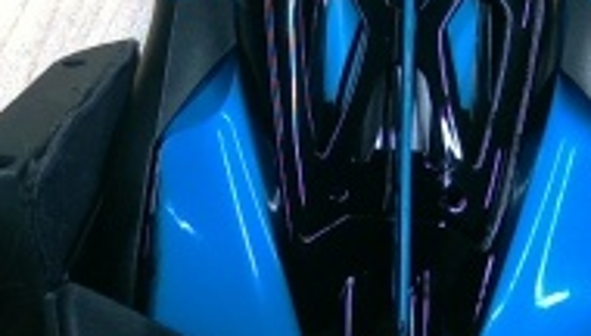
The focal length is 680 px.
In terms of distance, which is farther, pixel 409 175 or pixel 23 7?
pixel 23 7

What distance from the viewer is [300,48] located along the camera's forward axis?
82mm

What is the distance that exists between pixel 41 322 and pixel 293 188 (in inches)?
1.24

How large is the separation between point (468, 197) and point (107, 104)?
0.153 feet

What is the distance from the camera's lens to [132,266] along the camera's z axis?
0.272ft

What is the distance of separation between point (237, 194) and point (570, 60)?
0.148 feet

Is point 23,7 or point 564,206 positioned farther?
point 23,7

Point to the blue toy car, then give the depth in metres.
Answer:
(399,91), 0.080 metres

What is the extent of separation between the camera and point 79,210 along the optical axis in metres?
0.083

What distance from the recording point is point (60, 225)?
79mm

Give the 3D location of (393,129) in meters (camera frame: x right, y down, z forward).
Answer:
(0.012, -0.005, 0.080)

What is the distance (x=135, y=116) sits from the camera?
0.289 feet

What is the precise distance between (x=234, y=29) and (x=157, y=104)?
0.54 inches

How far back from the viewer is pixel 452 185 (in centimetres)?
7.9

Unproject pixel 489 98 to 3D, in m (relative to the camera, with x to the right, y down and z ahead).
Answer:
(0.024, -0.009, 0.080)

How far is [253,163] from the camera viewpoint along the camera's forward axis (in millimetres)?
82

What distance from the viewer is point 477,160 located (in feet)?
0.261
